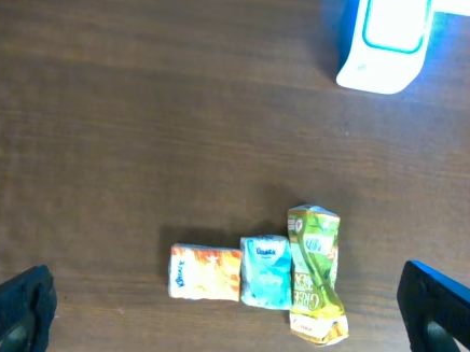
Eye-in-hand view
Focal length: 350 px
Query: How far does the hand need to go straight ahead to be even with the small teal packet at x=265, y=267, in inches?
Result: 8.2 in
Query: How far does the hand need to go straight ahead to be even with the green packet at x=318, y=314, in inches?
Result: 6.8 in
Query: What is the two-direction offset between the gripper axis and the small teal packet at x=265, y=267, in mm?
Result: Right: 37 mm, down: 191 mm
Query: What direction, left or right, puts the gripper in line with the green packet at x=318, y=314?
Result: Right
